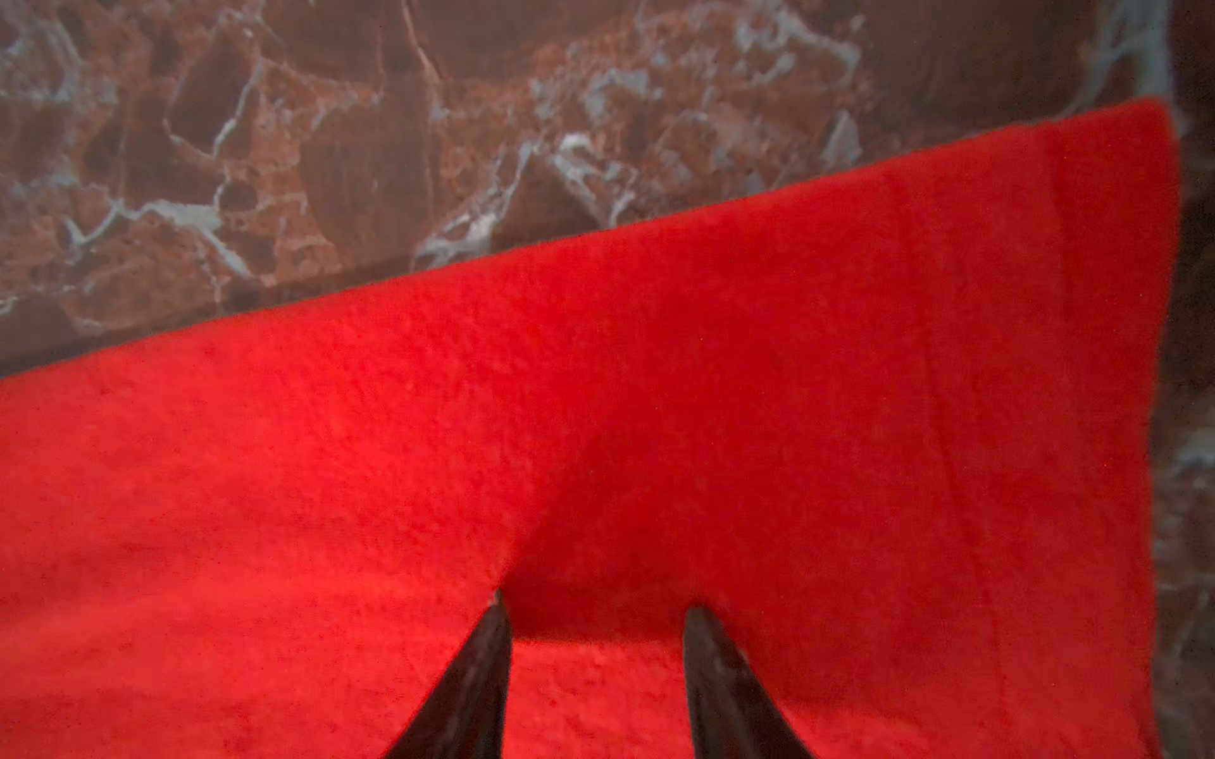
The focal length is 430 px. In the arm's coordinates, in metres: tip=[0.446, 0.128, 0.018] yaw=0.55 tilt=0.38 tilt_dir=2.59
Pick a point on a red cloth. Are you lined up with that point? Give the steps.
Red cloth: pixel (795, 407)
Where the gripper would land: (592, 610)
Offset right in the picture ≈ 0.041 m
Offset up in the picture ≈ 0.046 m
Picture right, in the arm's axes = (cos(yaw), sin(yaw)) = (cos(0.55), sin(0.55)) = (0.853, 0.523)
Picture up, in the arm's axes = (-sin(yaw), cos(yaw)) = (-0.523, 0.853)
Move = offset right × picture right + offset up × picture up = 0.041 × (0.853, 0.523) + 0.046 × (-0.523, 0.853) = (0.011, 0.061) m
Target = tip + move = (0.446, 0.128) + (0.011, 0.061) = (0.457, 0.189) m
Distance to move = √(0.011² + 0.061²) = 0.062 m
Lined up (within 0.02 m)? 0.062 ≥ 0.02, so no
